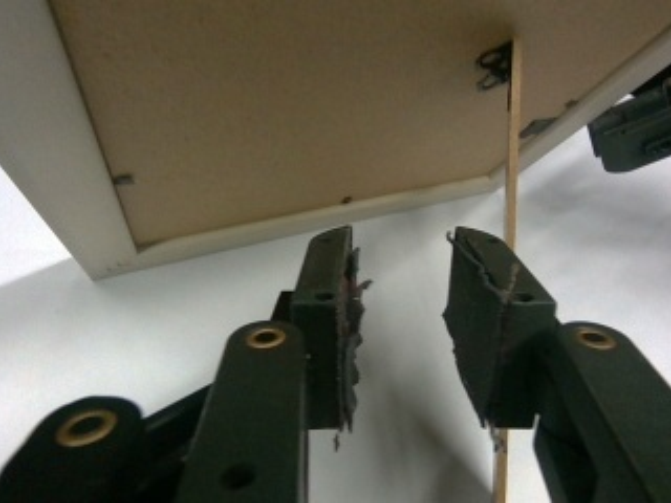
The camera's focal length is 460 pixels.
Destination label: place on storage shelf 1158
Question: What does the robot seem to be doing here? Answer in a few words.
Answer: Handling or hanging a picture frame

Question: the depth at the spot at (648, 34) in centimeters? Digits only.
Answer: 17.1

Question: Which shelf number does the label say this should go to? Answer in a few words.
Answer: Shelf 1158

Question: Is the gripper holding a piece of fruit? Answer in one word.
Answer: No

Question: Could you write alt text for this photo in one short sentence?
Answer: A dark gripper with worn finger pads reaches toward the back of a pale-edged frame.

